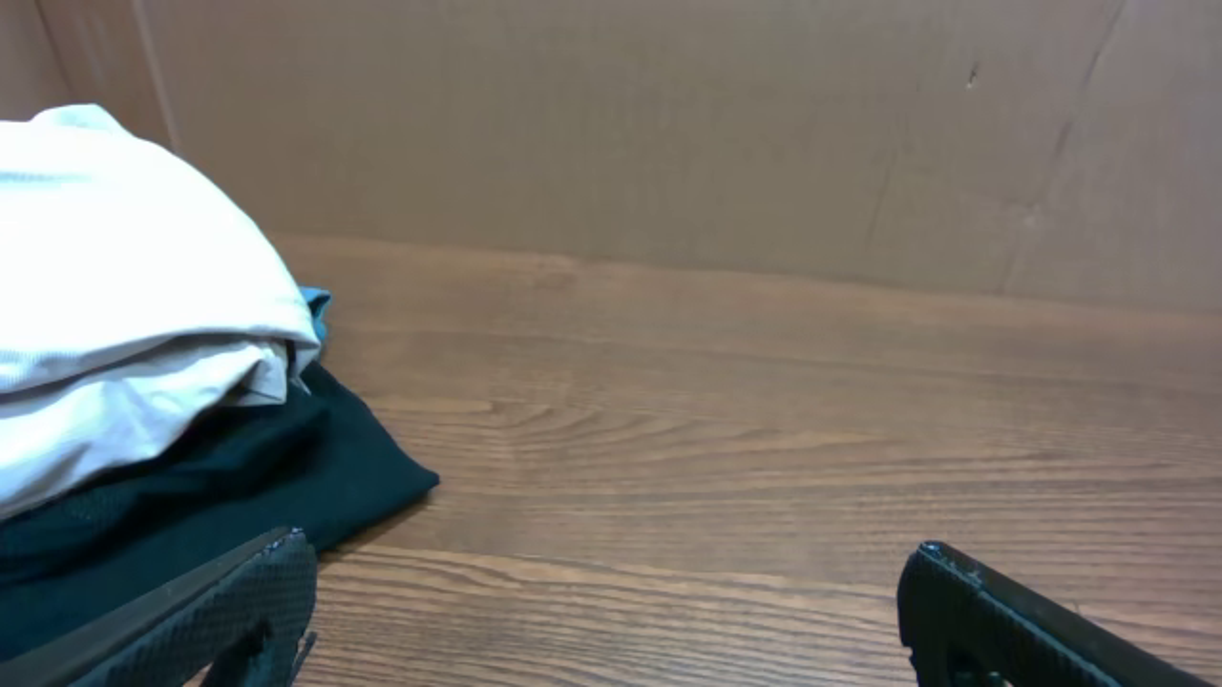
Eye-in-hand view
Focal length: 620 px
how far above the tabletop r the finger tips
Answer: 166 millimeters
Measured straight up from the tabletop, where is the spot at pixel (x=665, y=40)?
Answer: 200 millimeters
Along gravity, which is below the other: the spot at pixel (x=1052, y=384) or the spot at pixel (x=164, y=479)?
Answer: the spot at pixel (x=1052, y=384)
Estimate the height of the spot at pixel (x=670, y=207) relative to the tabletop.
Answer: 57 millimeters
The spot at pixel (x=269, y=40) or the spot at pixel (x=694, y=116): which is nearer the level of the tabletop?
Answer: the spot at pixel (x=694, y=116)
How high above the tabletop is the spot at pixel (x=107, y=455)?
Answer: 79 millimeters
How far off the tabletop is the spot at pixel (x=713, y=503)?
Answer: 0 millimeters
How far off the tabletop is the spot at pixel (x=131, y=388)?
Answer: 98 millimeters
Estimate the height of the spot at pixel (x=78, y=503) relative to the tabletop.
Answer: 66 millimeters
